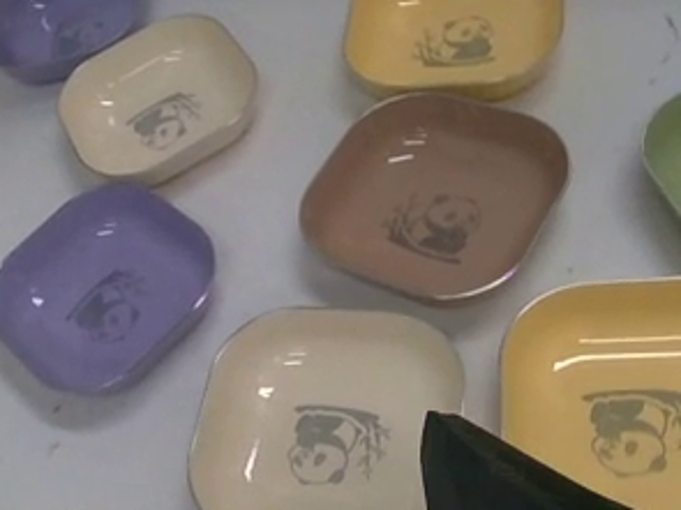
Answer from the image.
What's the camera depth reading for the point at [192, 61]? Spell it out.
seventy-one centimetres

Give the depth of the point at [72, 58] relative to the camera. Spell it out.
seventy-three centimetres

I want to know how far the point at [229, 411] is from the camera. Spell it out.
fifty-two centimetres

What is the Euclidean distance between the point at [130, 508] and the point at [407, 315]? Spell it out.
nineteen centimetres

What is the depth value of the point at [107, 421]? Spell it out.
fifty-five centimetres

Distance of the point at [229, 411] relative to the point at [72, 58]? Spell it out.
thirty-six centimetres

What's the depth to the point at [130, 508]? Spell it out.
fifty-one centimetres

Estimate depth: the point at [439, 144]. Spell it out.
sixty-one centimetres

